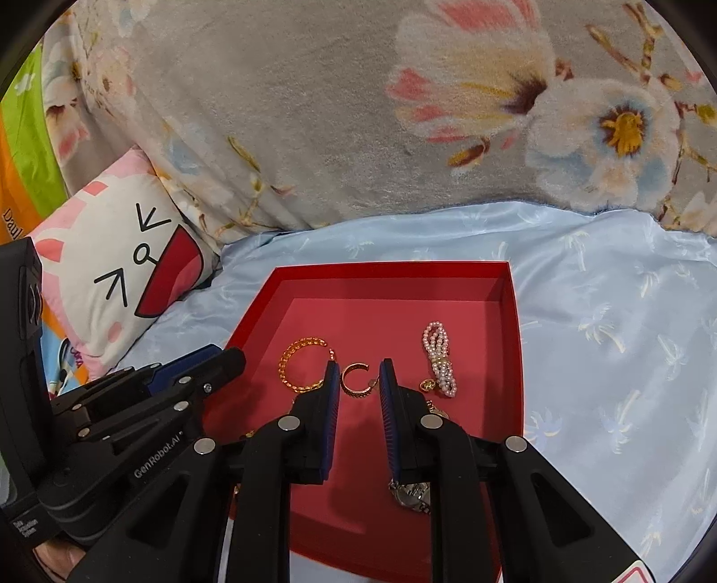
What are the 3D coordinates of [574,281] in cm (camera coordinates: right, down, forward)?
(20.4, -1.9, 20.5)

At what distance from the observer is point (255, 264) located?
0.382 metres

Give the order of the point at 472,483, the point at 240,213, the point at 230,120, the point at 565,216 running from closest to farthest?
the point at 472,483
the point at 565,216
the point at 230,120
the point at 240,213

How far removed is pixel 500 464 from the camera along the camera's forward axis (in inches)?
2.43

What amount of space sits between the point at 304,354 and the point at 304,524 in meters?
0.160

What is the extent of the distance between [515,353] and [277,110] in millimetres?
347

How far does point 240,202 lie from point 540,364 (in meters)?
0.468

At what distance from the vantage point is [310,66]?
0.687 feet

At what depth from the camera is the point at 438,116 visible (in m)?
0.233

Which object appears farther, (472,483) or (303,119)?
(303,119)

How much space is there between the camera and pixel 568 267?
21.1 cm

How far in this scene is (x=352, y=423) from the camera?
20.6 cm

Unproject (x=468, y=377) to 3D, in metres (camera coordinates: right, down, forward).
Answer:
(0.087, 0.061, 0.205)

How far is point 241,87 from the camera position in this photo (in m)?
0.237

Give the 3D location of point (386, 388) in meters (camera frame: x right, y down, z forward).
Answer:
(0.010, 0.032, 0.101)

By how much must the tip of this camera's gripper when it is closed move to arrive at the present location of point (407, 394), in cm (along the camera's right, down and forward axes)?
(1.6, -0.3, -3.4)

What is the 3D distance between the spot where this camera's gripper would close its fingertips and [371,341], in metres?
0.127

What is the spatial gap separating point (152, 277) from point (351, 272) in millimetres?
374

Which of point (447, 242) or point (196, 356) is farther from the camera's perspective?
point (447, 242)

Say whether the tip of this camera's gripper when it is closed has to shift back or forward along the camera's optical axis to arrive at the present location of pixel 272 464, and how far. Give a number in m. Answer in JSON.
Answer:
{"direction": "back", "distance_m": 0.070}

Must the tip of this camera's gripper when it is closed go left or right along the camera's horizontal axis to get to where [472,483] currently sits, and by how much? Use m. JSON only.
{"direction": "right", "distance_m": 0.026}

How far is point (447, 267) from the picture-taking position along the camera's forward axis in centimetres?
23.7

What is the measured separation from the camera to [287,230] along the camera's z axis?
442mm

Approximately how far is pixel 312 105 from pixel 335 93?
0.109 feet

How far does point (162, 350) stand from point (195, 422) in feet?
1.138

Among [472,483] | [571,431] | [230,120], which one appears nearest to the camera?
[472,483]

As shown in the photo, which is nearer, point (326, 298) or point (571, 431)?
point (571, 431)
